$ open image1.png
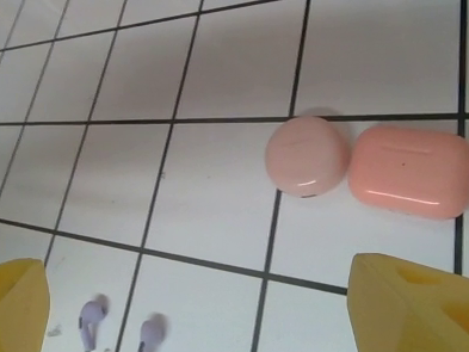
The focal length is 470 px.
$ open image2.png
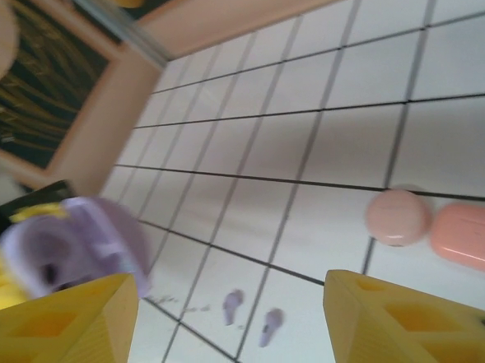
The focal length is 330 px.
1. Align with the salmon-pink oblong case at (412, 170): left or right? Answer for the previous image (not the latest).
right
